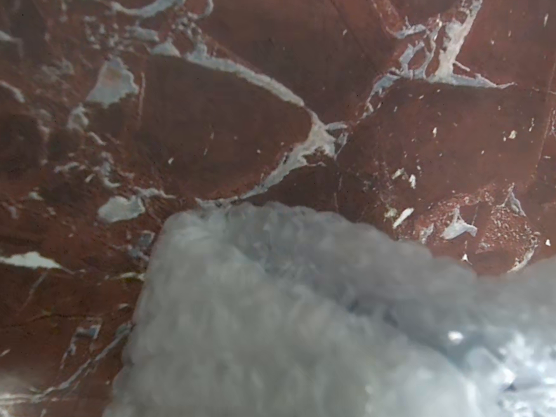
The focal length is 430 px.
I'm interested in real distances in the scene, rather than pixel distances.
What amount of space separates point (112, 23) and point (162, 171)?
39 millimetres

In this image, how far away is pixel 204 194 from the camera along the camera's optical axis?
13.3cm

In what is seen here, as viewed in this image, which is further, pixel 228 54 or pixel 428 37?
pixel 428 37

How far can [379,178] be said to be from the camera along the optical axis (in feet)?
0.577

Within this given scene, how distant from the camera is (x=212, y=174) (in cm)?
13.3

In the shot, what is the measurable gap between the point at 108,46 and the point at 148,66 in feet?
0.038

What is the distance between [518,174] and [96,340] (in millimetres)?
214

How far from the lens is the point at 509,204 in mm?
232

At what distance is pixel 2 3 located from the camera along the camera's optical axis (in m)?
0.096

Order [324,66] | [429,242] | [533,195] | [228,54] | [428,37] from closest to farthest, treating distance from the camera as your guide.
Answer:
[228,54]
[324,66]
[428,37]
[429,242]
[533,195]

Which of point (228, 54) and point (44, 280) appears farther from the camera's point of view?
point (228, 54)

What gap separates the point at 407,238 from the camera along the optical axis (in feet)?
0.627

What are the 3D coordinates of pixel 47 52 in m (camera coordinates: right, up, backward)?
(-0.058, 0.036, -0.103)

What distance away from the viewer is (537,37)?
0.727 feet

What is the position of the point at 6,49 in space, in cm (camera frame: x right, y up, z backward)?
(-6.5, 3.5, -9.7)

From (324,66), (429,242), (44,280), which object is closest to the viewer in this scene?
(44,280)

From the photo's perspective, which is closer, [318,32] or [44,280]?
[44,280]

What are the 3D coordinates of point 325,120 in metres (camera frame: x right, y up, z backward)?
(0.016, 0.029, -0.156)

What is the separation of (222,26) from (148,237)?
2.46 inches

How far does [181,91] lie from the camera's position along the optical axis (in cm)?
12.4

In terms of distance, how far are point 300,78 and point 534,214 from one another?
0.171 meters

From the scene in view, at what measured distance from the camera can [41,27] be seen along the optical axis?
10.1cm

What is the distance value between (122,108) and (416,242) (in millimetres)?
136
